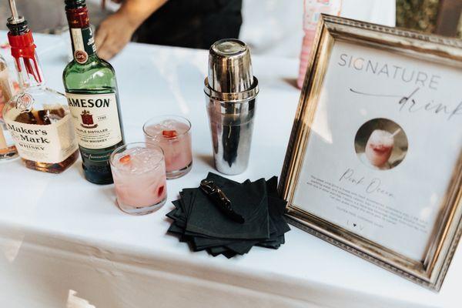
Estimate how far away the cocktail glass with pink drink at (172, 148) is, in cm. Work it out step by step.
Endpoints: (167, 115), (167, 178)
Actual size ≈ 11.5 cm
Size in pixels = 178 − 115 = 63 px
Focal length ≈ 420 px
Depth = focal length × actual size / size in pixels = 420 × 11.5 / 63 = 76.7 cm
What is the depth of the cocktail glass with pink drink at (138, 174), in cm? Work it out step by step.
Endpoints: (138, 142), (138, 215)
Actual size ≈ 11.8 cm
Size in pixels = 215 − 142 = 73 px
Depth = focal length × actual size / size in pixels = 420 × 11.8 / 73 = 67.9 cm
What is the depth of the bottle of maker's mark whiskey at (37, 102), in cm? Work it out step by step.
Endpoints: (12, 18), (50, 173)
Actual size ≈ 28.8 cm
Size in pixels = √((50 − 12)² + (173 − 18)²) = 160 px
Depth = focal length × actual size / size in pixels = 420 × 28.8 / 160 = 75.6 cm
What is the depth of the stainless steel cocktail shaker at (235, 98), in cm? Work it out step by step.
Endpoints: (231, 38), (231, 175)
Actual size ≈ 23.0 cm
Size in pixels = 175 − 38 = 137 px
Depth = focal length × actual size / size in pixels = 420 × 23.0 / 137 = 70.5 cm
